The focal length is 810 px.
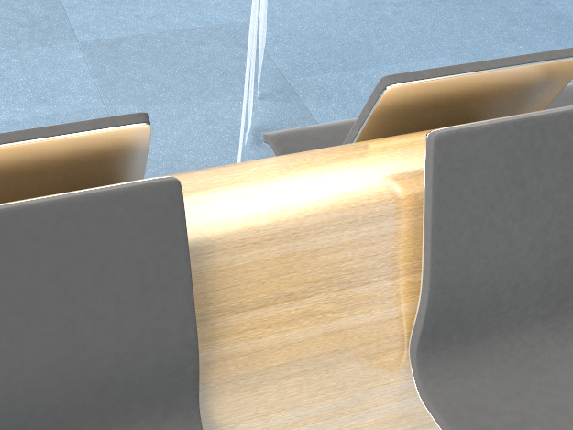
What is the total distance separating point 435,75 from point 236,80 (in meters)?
1.69

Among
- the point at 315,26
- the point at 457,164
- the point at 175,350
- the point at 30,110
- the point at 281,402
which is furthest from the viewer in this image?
the point at 315,26

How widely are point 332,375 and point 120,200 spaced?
634mm

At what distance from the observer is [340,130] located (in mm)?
2338

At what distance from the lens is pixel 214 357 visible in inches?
61.1

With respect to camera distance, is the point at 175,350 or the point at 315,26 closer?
the point at 175,350

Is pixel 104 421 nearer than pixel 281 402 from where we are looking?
Yes

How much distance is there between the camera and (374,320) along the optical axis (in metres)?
1.67

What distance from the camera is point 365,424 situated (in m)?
1.77

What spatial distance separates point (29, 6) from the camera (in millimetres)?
3558

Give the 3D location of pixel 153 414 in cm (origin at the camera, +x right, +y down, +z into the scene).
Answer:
(-25, 38, 150)

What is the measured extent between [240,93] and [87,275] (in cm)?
196

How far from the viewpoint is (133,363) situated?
1.41 metres

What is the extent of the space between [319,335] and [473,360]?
36 centimetres

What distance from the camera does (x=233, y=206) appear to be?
4.86 feet

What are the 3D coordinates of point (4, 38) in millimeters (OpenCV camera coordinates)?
(-1170, -731, 3337)

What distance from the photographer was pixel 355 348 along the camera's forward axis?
1.68 metres

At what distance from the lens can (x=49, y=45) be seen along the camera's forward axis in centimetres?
333

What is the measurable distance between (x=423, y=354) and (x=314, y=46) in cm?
208

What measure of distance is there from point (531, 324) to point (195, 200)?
0.81 m

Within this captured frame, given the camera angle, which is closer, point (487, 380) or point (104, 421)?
point (104, 421)

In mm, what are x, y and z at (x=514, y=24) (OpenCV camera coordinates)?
(1023, -855, 3825)

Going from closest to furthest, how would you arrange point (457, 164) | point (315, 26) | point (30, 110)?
point (457, 164) → point (30, 110) → point (315, 26)
